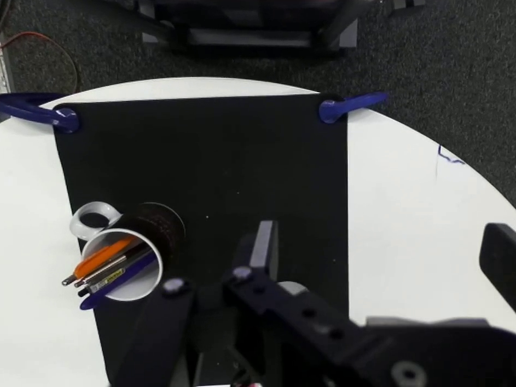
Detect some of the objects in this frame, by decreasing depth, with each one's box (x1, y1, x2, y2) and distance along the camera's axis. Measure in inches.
- black mat: [56, 95, 348, 385]; 19.4 in
- blue clamp: [318, 92, 387, 124]; 18.3 in
- black mug: [69, 201, 185, 301]; 17.5 in
- silver pen: [74, 242, 149, 287]; 16.7 in
- orange pen: [62, 236, 135, 286]; 16.2 in
- blue pen: [80, 252, 156, 310]; 15.8 in

